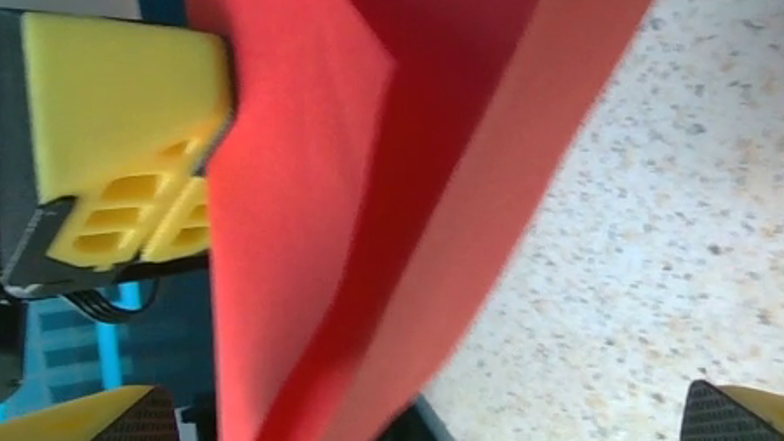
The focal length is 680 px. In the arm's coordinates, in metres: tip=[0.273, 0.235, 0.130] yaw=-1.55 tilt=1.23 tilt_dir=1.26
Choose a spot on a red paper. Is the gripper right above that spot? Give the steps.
Red paper: pixel (436, 2)
Going straight down, the gripper lands: right of the image
Error right in the image ≈ -0.001 m
Error up in the image ≈ 0.055 m
Image right, in the arm's axes = (cos(yaw), sin(yaw)) = (cos(-1.55), sin(-1.55)) = (0.021, -1.000)
Image up, in the arm's axes = (-sin(yaw), cos(yaw)) = (1.000, 0.021)
Move = error right × image right + error up × image up = -0.001 × (0.021, -1.000) + 0.055 × (1.000, 0.021) = (0.055, 0.002) m
Goal = tip + move = (0.273, 0.235) + (0.055, 0.002) = (0.328, 0.237) m
Distance to move = √(0.055² + 0.002²) = 0.055 m
Lined up (within 0.02 m)? 0.055 ≥ 0.02, so no
